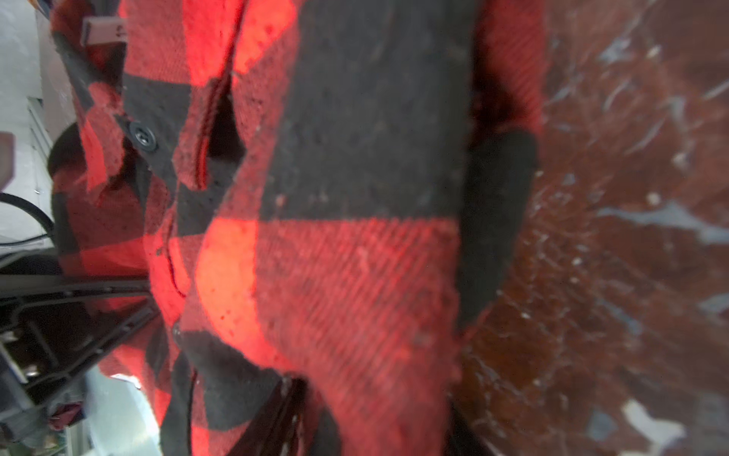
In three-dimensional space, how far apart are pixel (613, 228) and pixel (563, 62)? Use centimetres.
4.0
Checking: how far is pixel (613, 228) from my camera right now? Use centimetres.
6.2
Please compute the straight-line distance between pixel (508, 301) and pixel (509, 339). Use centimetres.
1.1
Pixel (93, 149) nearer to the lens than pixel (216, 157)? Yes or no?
No
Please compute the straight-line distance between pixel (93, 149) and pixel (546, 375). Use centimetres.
22.7
